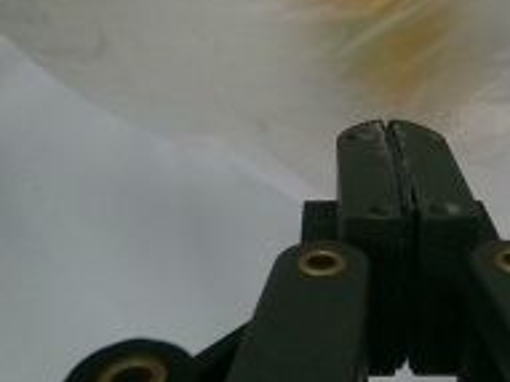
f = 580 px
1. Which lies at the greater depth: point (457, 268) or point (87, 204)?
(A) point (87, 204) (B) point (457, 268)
A
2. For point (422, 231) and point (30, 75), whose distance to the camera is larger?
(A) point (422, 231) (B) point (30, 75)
B
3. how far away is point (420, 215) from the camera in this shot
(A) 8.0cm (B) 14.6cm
A
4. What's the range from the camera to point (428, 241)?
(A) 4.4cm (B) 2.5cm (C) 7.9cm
C
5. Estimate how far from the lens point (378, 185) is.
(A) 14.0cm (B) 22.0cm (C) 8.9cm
C
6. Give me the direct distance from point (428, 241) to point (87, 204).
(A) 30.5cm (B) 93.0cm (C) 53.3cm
A
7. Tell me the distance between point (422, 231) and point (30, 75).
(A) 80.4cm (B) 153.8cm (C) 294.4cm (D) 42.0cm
D
